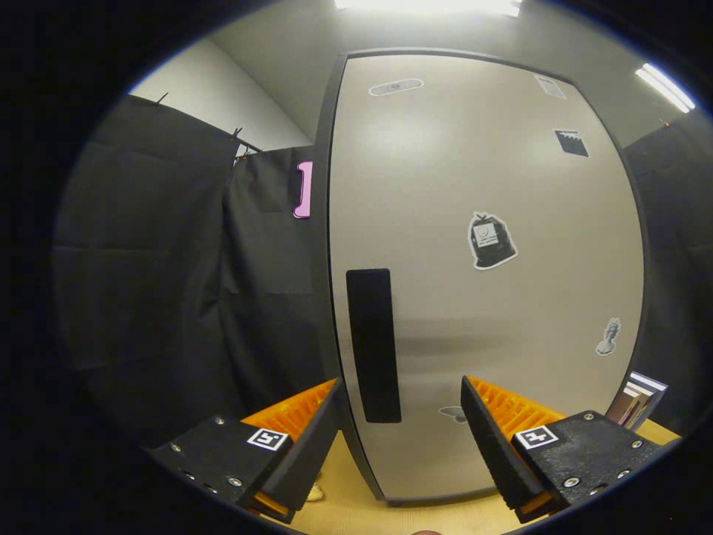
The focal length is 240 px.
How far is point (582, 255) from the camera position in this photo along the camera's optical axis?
150mm

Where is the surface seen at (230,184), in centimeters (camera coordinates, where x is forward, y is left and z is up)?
(104.1, 65.2, 46.6)

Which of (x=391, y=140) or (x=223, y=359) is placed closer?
(x=391, y=140)

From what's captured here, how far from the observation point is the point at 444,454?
16.8 cm

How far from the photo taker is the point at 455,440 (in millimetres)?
167

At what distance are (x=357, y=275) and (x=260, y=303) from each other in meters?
0.841

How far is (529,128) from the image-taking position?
162mm

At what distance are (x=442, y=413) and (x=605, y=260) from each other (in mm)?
235

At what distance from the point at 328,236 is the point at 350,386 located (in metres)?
0.144

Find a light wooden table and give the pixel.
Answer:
[373,513]

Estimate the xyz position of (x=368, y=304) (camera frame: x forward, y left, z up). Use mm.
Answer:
(176, -8, -31)

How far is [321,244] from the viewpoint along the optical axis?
19.0 centimetres

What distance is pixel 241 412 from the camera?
31.14 inches

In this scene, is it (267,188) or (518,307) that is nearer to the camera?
(518,307)

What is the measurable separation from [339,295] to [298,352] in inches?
30.17

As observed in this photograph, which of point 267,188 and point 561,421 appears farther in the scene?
point 267,188

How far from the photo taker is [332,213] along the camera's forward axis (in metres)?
0.193

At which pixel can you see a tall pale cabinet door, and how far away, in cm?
(485, 224), 17.1 cm

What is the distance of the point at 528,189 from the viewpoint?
0.163m
